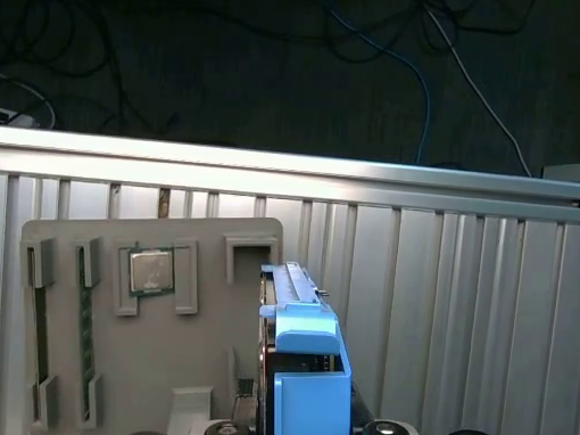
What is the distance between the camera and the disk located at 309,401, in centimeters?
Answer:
11.4
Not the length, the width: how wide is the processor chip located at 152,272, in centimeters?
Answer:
3.2
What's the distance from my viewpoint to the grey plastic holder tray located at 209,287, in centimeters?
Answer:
36.5
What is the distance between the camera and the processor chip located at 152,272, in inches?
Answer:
13.9
